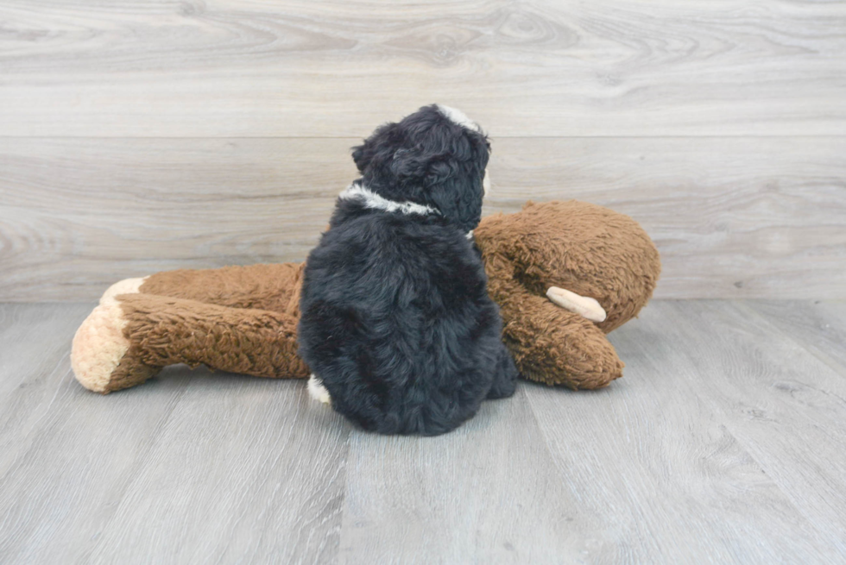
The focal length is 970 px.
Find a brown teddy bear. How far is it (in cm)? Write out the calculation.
Location: (261, 304)
Opposite edges: (75, 338), (658, 273)
Size in the image = √((658 − 75)² + (338 − 273)²) = 587 px
Real size ≈ 48.0 cm
Distance from the camera = focal length × real size / size in the image = 970 × 48.0 / 587 = 79.3 cm
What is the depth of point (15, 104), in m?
0.94
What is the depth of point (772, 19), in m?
0.95
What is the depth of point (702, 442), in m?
0.71
